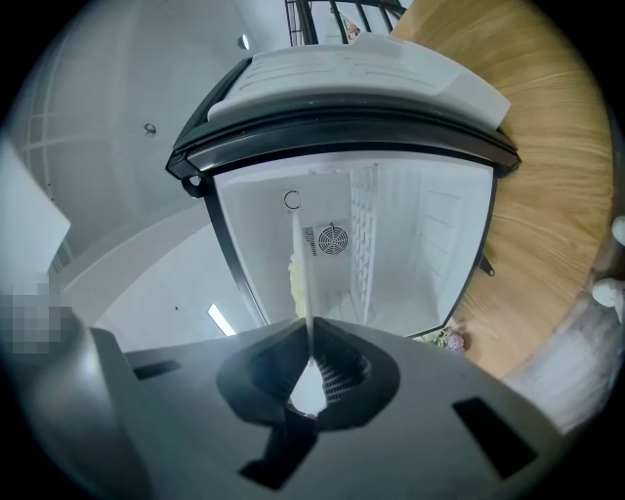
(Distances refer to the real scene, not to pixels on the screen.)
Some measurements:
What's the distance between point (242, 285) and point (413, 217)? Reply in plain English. Approximately 425 millimetres.
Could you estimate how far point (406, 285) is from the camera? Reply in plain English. Estimated at 399 millimetres.
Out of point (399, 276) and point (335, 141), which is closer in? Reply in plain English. Point (335, 141) is in front.
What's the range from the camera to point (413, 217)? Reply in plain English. Roughly 347 millimetres.
